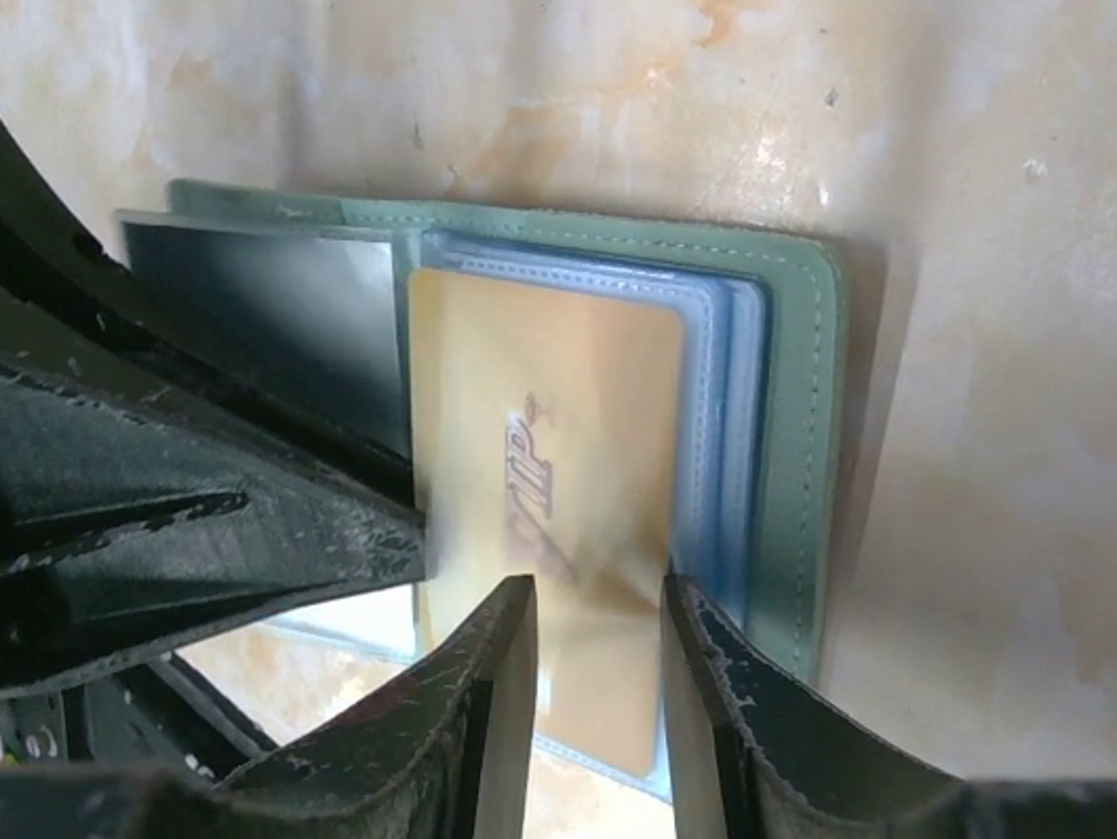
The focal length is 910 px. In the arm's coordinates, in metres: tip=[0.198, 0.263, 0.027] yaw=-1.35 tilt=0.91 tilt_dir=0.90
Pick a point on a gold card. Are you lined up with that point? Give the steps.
Gold card: pixel (546, 365)
Going straight down, the gripper lands at: (620, 585)
Error right in the picture ≈ -0.012 m
Error up in the picture ≈ 0.037 m
Picture right, in the arm's axes = (cos(yaw), sin(yaw)) = (cos(-1.35), sin(-1.35)) = (0.219, -0.976)
Picture up, in the arm's axes = (-sin(yaw), cos(yaw)) = (0.976, 0.219)
Move = error right × picture right + error up × picture up = -0.012 × (0.219, -0.976) + 0.037 × (0.976, 0.219) = (0.033, 0.020) m
Goal = tip + move = (0.198, 0.263) + (0.033, 0.020) = (0.231, 0.283) m
Length of the move = √(0.033² + 0.020²) = 0.039 m
Lined up (within 0.02 m)? 0.039 ≥ 0.02, so no
